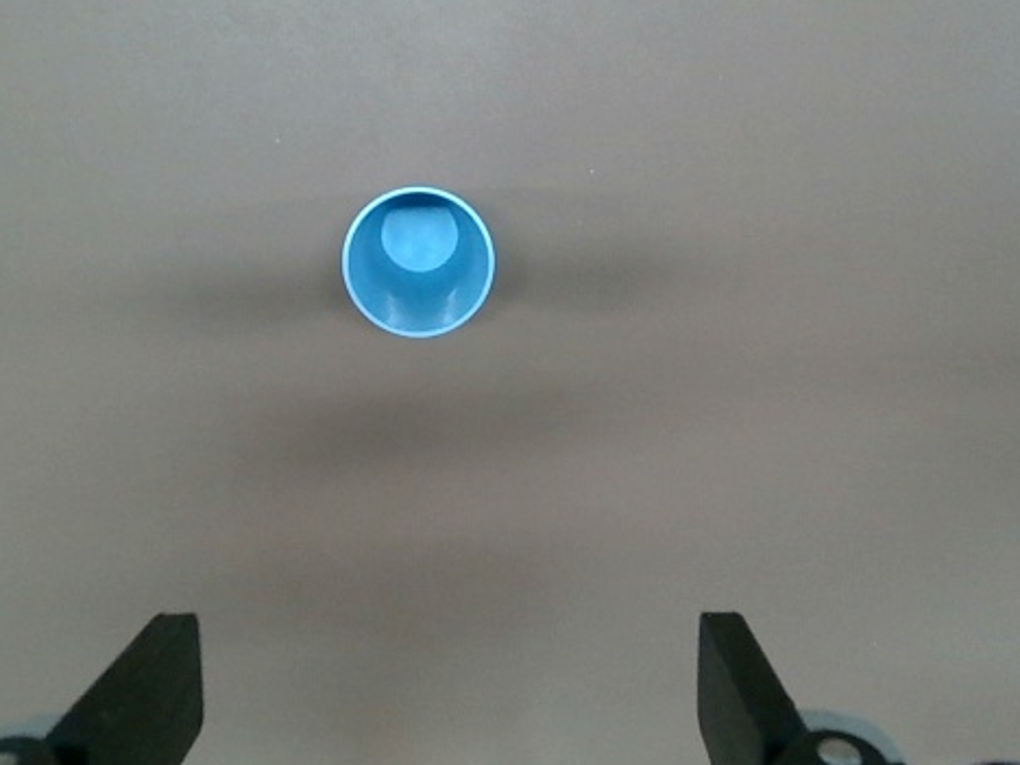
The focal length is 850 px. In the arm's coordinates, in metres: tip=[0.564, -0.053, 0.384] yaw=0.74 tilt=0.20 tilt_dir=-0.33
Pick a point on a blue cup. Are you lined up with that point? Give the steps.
Blue cup: pixel (419, 249)
Going straight down, the gripper lands at: (429, 254)
Error right in the picture: about -0.007 m
Error up in the picture: about 0.003 m
Picture right, in the arm's axes = (cos(yaw), sin(yaw)) = (cos(0.74), sin(0.74)) = (0.738, 0.674)
Picture up, in the arm's axes = (-sin(yaw), cos(yaw)) = (-0.674, 0.738)
Move = error right * picture right + error up * picture up = -0.007 * (0.738, 0.674) + 0.003 * (-0.674, 0.738) = (-0.007, -0.003) m
Target = tip + move = (0.564, -0.053) + (-0.007, -0.003) = (0.557, -0.056) m
Length of the move = sqrt((-0.007)^2 + (-0.003)^2) = 0.008 m
Lined up (within 0.02 m)? 0.008 < 0.02, so yes
